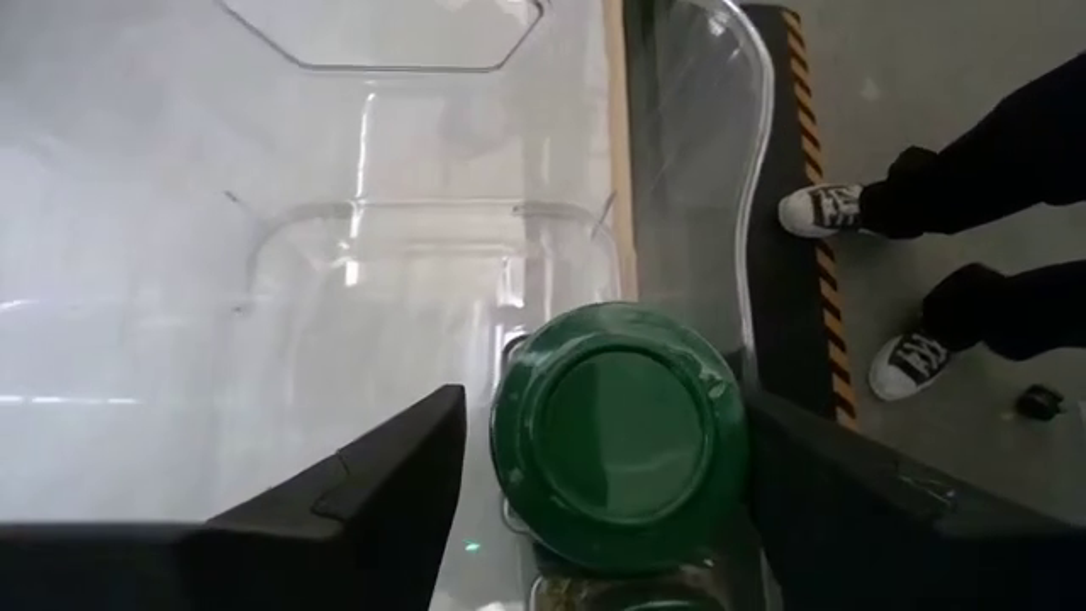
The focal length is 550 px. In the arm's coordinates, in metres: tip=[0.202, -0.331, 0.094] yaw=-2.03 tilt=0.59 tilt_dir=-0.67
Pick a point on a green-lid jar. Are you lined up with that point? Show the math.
Green-lid jar: at (620, 426)
Going straight down, the gripper lands at: (598, 406)
Error right in the image ≈ 0.000 m
Error up in the image ≈ -0.004 m
Image right, in the arm's axes = (cos(yaw), sin(yaw)) = (cos(-2.03), sin(-2.03)) = (-0.443, -0.896)
Image up, in the arm's axes = (-sin(yaw), cos(yaw)) = (0.896, -0.443)
Move = error right × image right + error up × image up = 0.000 × (-0.443, -0.896) + (-0.004) × (0.896, -0.443) = (-0.004, 0.002) m
Target = tip + move = (0.202, -0.331) + (-0.004, 0.002) = (0.198, -0.329) m
Length of the move = √((-0.004)² + 0.002²) = 0.004 m
Lined up (within 0.02 m)? 0.004 < 0.02, so yes
